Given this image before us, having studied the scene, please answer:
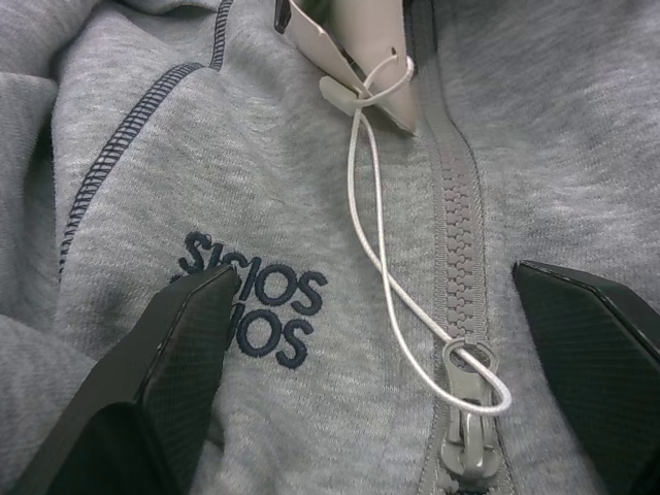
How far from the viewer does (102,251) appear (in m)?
0.089

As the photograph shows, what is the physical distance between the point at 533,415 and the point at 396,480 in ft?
0.103

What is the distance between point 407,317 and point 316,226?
0.036m

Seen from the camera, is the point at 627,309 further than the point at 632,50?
No

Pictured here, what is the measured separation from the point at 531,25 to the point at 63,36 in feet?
0.473

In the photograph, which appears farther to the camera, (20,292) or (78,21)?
(78,21)

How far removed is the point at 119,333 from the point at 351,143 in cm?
7.8

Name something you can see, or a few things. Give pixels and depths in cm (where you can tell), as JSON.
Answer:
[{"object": "dark logo", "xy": [253, 299], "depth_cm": 10.4}, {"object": "white cord", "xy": [376, 237]}]

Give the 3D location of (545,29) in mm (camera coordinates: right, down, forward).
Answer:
(63, -65, 118)

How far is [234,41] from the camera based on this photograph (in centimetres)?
14.1

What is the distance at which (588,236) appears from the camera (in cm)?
10.1

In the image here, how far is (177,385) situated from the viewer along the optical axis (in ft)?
0.220

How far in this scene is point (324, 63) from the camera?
0.115 m

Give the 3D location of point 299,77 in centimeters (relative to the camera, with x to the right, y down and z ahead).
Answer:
(-0.9, -5.3, 12.5)

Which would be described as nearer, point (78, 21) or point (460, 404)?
point (460, 404)

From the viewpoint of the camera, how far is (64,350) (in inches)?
2.83

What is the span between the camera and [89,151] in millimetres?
97

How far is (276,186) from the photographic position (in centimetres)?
11.5
